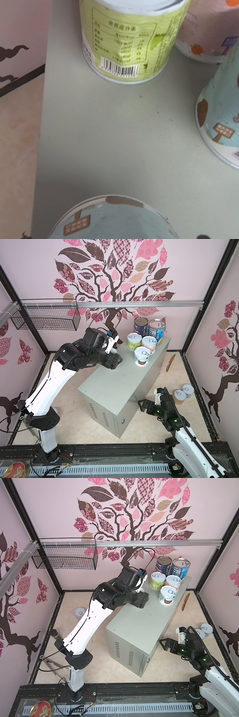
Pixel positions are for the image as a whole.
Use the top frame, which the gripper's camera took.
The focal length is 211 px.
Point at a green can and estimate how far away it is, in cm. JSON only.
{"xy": [131, 17], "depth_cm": 11.5}
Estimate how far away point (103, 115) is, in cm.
15.6
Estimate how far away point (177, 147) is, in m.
0.149
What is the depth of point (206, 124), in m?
0.144
